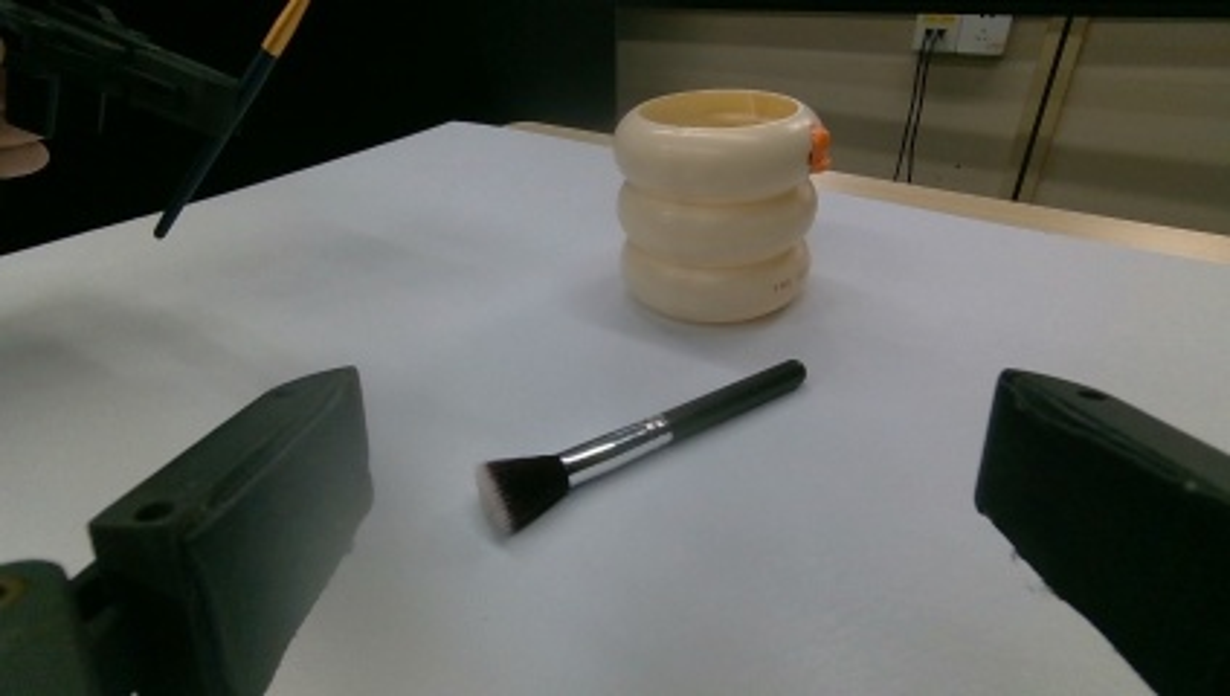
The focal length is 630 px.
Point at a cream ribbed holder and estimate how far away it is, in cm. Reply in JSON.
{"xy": [720, 149], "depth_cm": 27.2}
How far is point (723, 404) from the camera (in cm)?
25.9
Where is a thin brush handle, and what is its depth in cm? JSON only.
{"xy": [599, 456], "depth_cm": 23.5}
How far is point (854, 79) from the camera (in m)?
1.433
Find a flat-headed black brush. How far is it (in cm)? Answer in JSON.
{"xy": [526, 485], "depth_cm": 22.0}
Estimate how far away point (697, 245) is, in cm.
29.6
